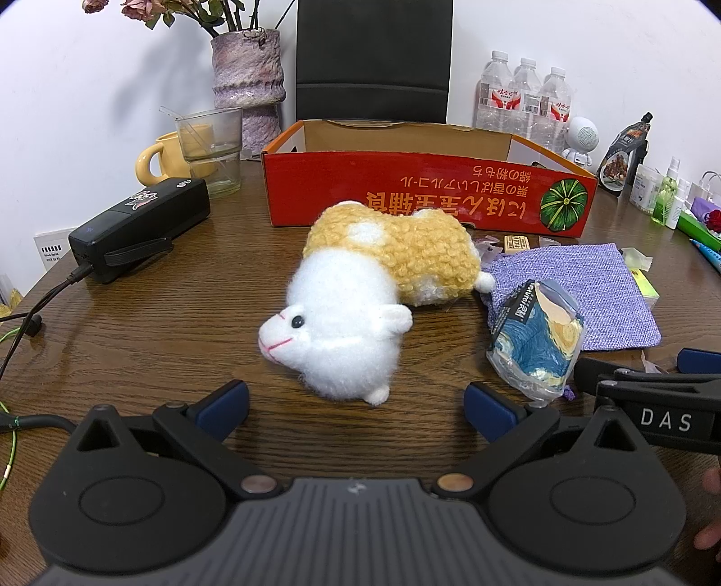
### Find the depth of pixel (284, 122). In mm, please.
587

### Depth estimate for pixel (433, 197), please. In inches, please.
11.3

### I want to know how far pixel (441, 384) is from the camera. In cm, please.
16.6

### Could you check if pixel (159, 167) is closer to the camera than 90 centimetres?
Yes

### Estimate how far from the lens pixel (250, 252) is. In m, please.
0.269

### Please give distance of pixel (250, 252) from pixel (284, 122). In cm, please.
45.2

